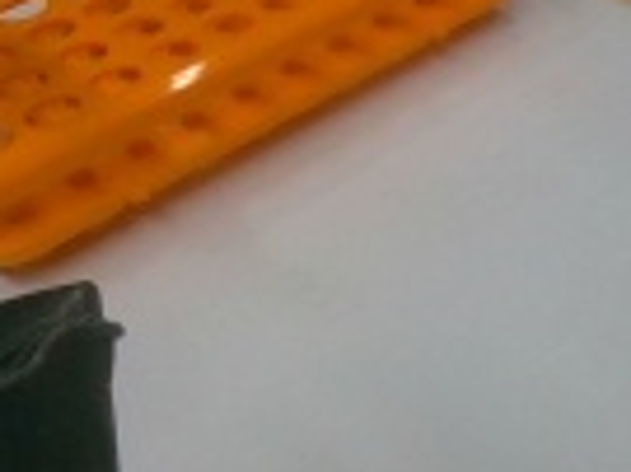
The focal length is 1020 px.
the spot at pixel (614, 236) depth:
328 millimeters
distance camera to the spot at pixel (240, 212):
366 millimeters
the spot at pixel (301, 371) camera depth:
307 millimeters
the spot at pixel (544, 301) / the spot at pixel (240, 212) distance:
114 millimeters
